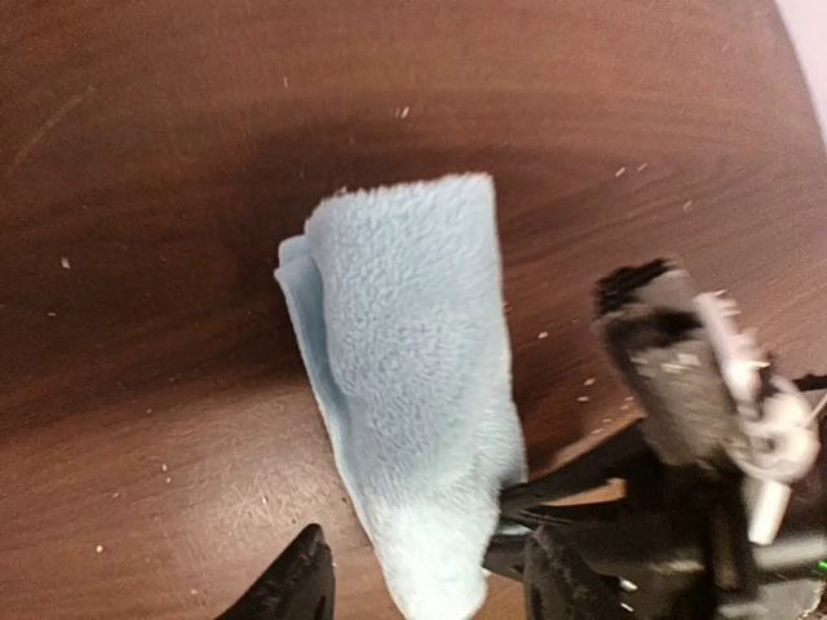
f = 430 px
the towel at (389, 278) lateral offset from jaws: left 11 mm
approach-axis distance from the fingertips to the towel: 53 mm
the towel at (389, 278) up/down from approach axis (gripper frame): up 48 mm
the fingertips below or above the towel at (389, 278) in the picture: below
